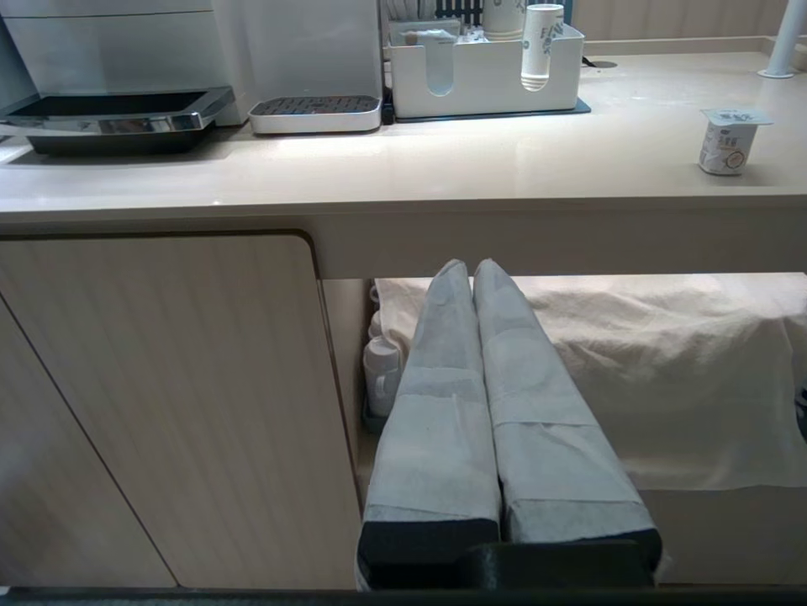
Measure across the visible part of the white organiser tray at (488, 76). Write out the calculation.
Real size ≈ 9.6 cm
Edge pixels: (486, 42), (492, 112)
Apparent size = √((492 - 486)² + (112 - 42)²) = 70 px
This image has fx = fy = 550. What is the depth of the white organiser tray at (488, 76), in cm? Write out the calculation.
Distance = focal length × real size / apparent size = 550 × 9.6 / 70 = 75.4 cm
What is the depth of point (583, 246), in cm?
62.3
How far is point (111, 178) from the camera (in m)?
0.69
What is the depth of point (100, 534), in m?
1.02
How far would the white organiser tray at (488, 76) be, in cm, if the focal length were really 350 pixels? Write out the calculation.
Distance = focal length × real size / apparent size = 350 × 9.6 / 70 = 48.0 cm
